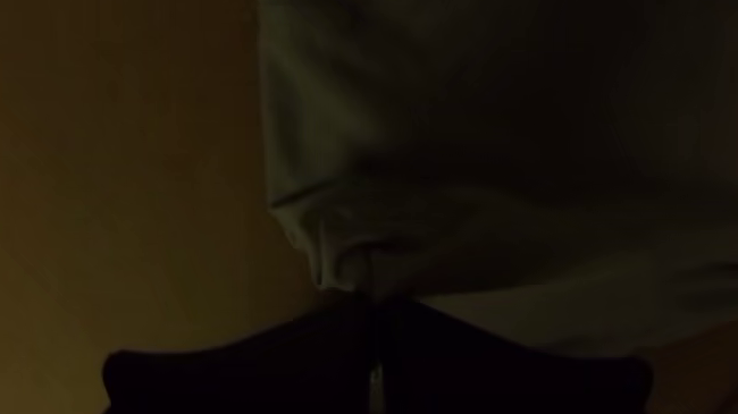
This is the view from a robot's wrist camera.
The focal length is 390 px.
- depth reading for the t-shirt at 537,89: 0.14 m
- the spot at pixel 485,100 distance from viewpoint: 0.14 m
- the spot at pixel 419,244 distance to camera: 0.15 m
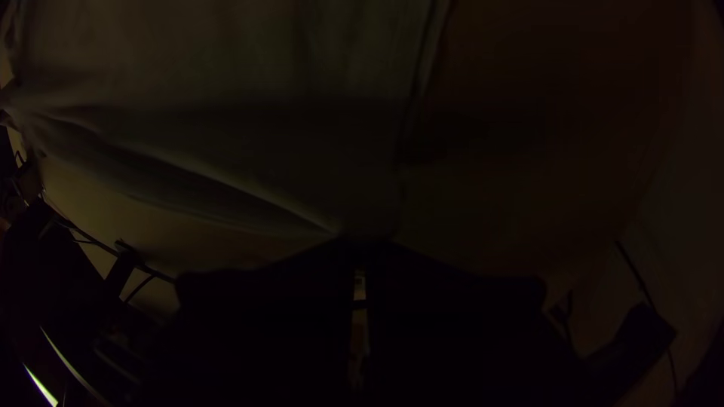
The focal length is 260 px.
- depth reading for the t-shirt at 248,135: 0.11 m
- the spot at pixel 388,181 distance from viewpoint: 0.12 m
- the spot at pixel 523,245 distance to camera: 0.18 m
